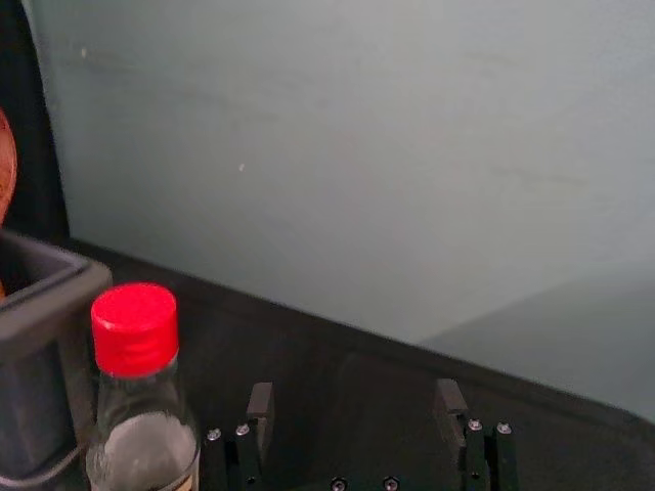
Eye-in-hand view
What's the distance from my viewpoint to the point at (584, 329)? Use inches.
26.7 inches
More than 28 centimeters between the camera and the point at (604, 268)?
yes
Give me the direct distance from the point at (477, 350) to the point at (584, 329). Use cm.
18.1 centimeters
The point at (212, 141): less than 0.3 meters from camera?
no
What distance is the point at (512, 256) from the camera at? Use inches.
26.0 inches
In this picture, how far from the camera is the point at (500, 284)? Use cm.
68.6 centimeters
